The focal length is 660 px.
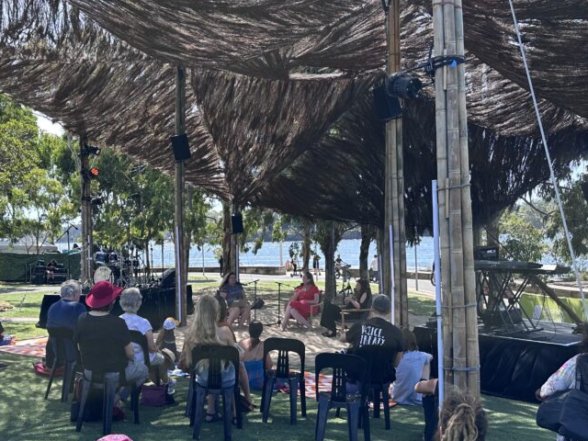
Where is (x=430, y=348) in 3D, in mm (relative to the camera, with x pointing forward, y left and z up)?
(8221, -1652, -1569)

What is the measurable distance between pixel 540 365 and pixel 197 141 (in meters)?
8.68

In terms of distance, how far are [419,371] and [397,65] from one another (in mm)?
3548

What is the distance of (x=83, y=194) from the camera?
13.3 metres

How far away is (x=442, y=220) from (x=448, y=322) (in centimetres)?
67

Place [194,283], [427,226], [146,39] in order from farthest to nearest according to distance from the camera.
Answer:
[194,283] → [427,226] → [146,39]

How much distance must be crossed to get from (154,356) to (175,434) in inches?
38.6

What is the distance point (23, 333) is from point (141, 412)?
6.38 metres

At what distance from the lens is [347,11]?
798 centimetres

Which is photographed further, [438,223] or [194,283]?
[194,283]

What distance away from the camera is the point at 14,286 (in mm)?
27095

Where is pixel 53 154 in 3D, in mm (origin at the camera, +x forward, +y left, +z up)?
(22207, 8280, 2269)

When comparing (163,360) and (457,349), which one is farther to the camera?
(163,360)

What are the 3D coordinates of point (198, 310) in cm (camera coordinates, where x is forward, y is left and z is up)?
(539, 79, -75)

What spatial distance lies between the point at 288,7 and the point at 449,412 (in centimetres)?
575

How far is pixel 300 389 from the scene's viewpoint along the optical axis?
624 cm

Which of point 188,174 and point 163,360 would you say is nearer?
point 163,360

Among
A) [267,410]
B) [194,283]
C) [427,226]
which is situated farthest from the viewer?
[194,283]

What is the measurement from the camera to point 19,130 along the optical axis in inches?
651

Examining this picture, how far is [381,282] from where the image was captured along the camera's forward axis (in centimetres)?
1222

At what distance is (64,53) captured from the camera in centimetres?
927

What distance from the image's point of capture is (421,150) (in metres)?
13.2

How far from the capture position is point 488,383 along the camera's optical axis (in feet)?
25.2
